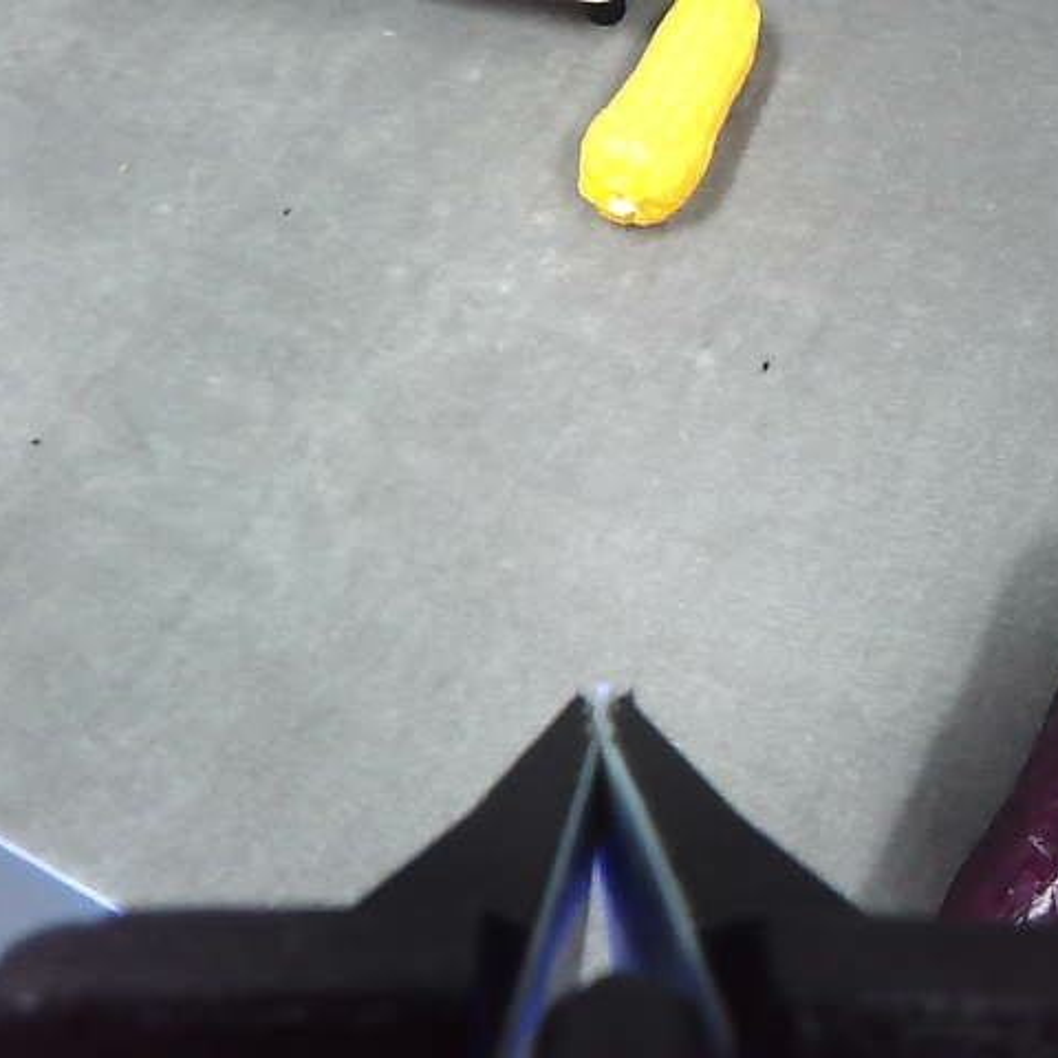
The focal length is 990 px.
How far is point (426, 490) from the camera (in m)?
0.350
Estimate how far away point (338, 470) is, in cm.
35.7
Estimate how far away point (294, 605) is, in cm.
33.5
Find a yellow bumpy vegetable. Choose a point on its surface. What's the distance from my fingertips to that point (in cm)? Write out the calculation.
Where the fingertips would meet: pixel (607, 717), depth ≈ 13.4 cm
Yellow bumpy vegetable: pixel (646, 148), depth ≈ 36.2 cm
Forward = object depth − fingertip depth = 36.2 − 13.4 = 22.8 cm
Right of the fingertips ≈ 1.4 cm
Down from the fingertips ≈ -16.3 cm
Distance = √(forward² + right² + down²) = √(22.8² + 1.4² + (-16.3)²) = 28.1 cm
